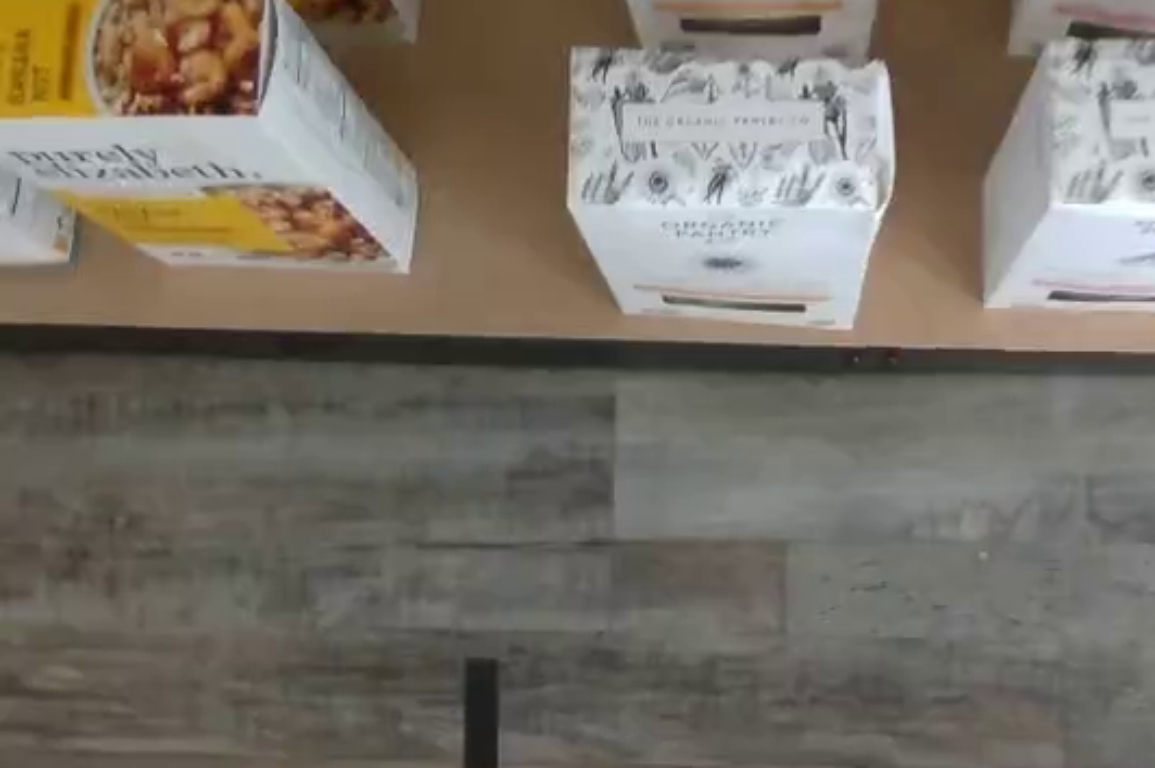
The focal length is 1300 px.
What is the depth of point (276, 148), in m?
0.522
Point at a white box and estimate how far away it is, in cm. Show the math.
Pixel: (728, 183)
Opposite edges: (570, 181), (888, 198)
Apparent size = sqrt((888 - 570)^2 + (198 - 181)^2) = 318 px
Actual size ≈ 12.2 cm
Depth = focal length * actual size / apparent size = 1300 * 12.2 / 318 = 49.9 cm
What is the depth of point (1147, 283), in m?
0.599
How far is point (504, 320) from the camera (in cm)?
68.6
